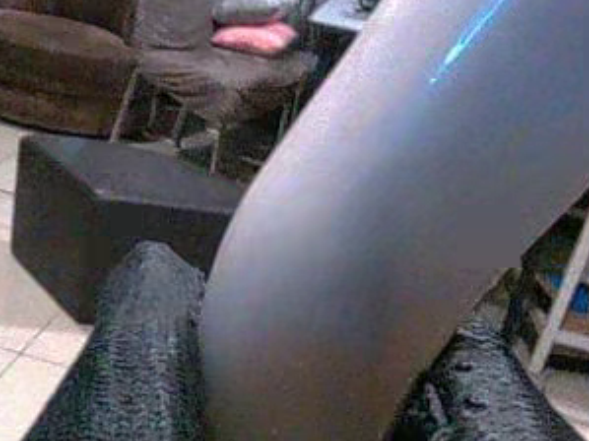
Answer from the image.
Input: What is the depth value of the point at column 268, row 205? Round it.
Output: 7 cm or so.
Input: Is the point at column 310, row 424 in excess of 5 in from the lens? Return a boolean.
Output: false
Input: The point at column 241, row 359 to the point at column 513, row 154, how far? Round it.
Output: It's about 3 cm.
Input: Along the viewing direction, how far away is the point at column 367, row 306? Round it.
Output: Somewhere near 7 cm.
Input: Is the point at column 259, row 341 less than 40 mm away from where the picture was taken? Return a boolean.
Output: false
